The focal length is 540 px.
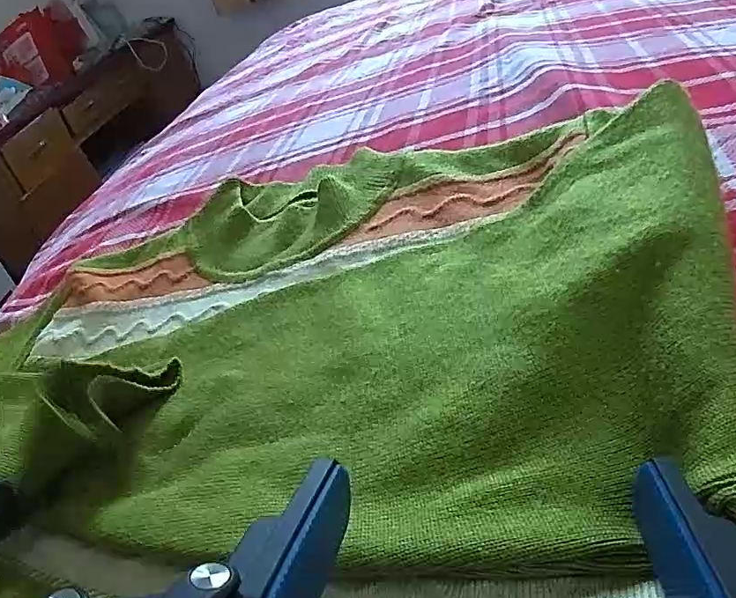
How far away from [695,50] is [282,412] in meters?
0.34

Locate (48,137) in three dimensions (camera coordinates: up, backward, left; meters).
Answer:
(0.507, -1.456, 1.047)

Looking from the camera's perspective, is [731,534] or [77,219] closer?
[731,534]

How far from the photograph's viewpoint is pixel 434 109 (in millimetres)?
348

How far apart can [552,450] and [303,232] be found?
0.613ft

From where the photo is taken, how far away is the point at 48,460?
189 millimetres

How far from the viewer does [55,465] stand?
0.19 meters

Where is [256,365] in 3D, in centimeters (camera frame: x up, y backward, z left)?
(-2.4, -20.0, 4.2)

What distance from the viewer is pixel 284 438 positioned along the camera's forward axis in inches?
6.63

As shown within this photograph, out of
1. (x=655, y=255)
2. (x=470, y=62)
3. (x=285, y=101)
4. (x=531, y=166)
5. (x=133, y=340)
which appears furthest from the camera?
(x=285, y=101)

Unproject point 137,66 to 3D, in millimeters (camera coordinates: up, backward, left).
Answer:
(892, -1847, 944)

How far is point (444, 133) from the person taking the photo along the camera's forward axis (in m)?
0.31

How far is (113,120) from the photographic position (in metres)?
1.89

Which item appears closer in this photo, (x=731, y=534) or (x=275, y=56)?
(x=731, y=534)

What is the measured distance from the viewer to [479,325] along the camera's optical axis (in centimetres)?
15.5

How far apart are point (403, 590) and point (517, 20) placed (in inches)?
20.04

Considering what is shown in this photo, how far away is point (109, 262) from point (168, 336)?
136 millimetres

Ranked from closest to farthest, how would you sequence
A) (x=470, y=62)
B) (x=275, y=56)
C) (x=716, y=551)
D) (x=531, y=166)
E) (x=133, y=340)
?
(x=716, y=551)
(x=531, y=166)
(x=133, y=340)
(x=470, y=62)
(x=275, y=56)

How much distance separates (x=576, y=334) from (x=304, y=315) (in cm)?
11.3

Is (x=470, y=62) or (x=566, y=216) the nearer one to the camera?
(x=566, y=216)

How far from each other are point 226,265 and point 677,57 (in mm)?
305

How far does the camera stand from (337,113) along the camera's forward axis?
0.43 metres

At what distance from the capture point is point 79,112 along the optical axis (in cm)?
159.8
